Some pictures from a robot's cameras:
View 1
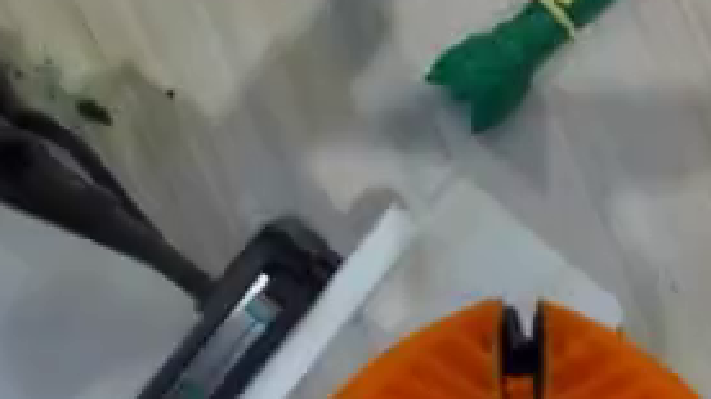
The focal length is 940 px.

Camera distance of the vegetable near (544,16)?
I'd estimate 14.2 inches.
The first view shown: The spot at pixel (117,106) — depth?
It's about 15.9 inches away.
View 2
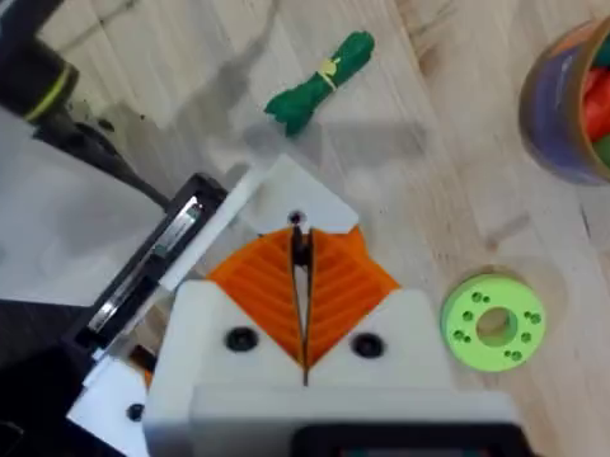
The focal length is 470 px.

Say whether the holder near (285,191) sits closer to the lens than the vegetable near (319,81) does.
Yep.
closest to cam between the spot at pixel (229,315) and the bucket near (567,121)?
The spot at pixel (229,315) sits closer.
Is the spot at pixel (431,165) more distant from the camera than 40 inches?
Nope.
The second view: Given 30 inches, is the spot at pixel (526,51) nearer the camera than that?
Yep.
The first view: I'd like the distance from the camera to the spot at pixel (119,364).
Somewhere near 7.8 inches.
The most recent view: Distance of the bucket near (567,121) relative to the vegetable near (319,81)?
I'd say 7.1 inches.
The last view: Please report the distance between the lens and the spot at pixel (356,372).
Looks like 4.4 inches.
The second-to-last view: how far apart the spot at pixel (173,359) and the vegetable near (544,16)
Around 8.6 inches.
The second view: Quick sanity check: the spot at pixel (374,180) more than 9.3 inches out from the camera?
Yep.
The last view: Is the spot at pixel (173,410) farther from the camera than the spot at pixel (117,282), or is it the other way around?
The spot at pixel (117,282) sits farther back.
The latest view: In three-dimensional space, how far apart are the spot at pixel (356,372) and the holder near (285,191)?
It's about 5.2 inches.
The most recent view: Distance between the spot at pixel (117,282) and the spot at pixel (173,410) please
About 4.8 inches apart.
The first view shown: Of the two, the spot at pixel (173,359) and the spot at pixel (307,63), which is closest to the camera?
The spot at pixel (173,359) is closer.
